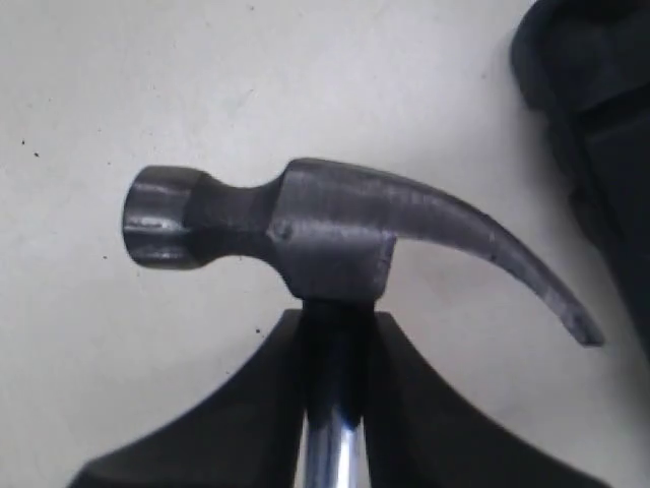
Estimate the distance between the camera and pixel (394, 364).
Answer:
9.1 cm
what depth is pixel (503, 67) at
Answer:
16.8 cm
depth of pixel (418, 82)
Answer:
17.1 cm
